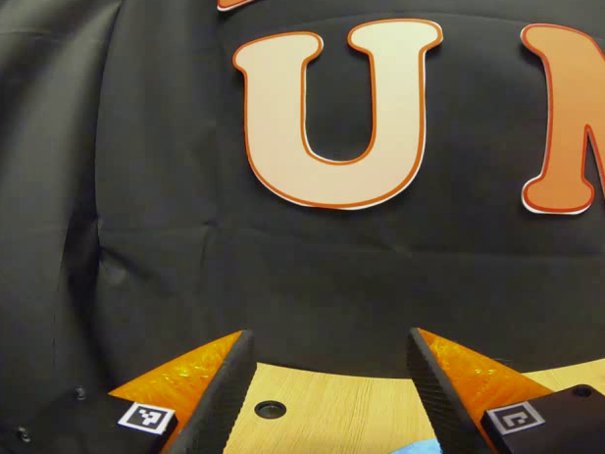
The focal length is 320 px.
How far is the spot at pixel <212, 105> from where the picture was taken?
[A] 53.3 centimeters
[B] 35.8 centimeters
[A]
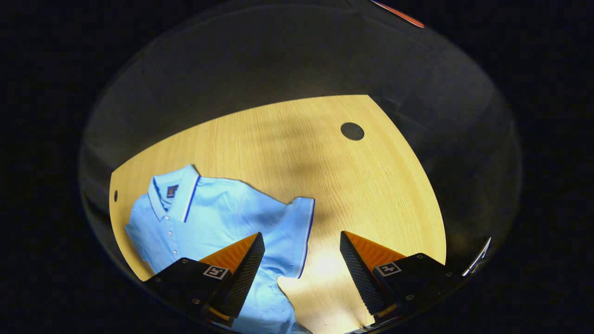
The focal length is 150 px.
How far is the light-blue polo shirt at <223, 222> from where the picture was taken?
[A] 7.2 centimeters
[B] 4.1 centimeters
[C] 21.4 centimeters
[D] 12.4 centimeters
[C]
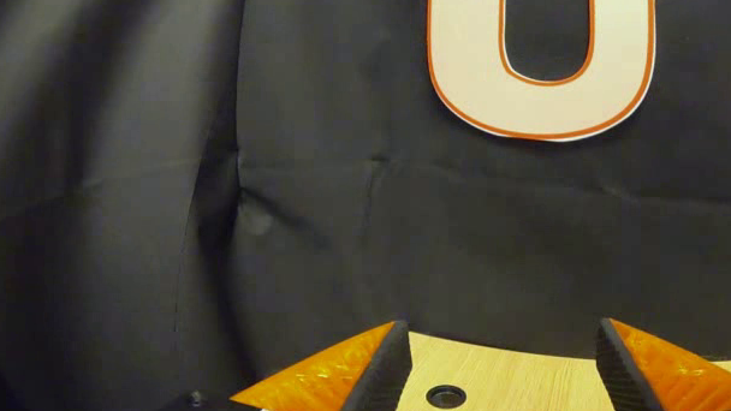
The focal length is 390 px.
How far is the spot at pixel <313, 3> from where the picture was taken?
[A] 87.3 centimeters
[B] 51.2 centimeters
[B]
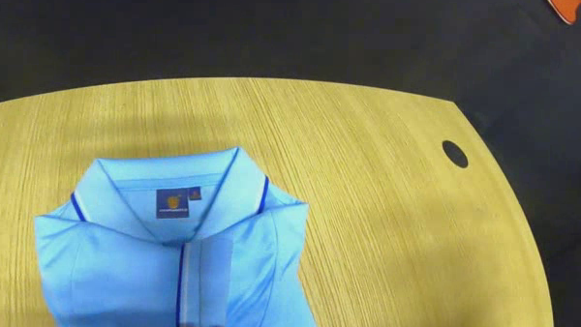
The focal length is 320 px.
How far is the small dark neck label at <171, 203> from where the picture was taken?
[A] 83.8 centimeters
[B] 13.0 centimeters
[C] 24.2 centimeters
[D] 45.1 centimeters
[C]
